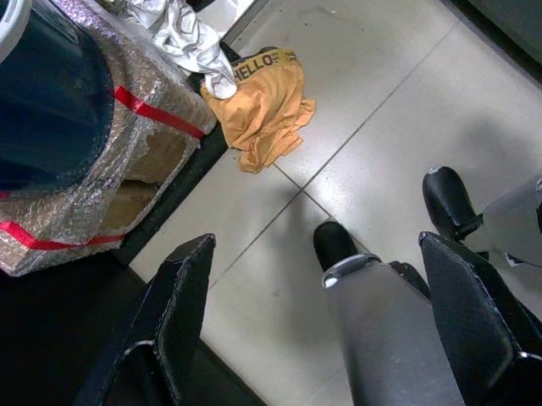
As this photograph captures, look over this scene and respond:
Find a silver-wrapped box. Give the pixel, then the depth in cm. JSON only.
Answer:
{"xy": [101, 161], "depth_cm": 40.5}

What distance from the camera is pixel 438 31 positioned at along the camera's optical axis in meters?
0.597

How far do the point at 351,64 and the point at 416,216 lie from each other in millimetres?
300

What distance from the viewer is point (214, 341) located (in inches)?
26.19

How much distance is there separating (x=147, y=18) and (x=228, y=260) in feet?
1.426

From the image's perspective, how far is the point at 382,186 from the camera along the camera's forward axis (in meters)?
0.624

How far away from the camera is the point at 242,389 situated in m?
0.646

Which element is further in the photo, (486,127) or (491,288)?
(486,127)

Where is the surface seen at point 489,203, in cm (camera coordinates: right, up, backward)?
(38.6, 0.8, -60.6)

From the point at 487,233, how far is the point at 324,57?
401 millimetres

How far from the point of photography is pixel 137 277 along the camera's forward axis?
2.174ft

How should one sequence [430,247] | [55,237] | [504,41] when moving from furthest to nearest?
[504,41]
[55,237]
[430,247]

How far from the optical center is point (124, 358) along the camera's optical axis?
0.063 meters

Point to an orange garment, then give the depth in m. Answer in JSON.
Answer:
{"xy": [258, 106], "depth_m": 0.575}

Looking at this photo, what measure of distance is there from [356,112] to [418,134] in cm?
11.9

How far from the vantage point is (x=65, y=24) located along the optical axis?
33.9 centimetres

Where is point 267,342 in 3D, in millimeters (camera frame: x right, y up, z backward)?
(-12, -259, -658)

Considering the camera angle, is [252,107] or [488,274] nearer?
[488,274]

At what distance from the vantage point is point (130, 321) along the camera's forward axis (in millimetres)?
70
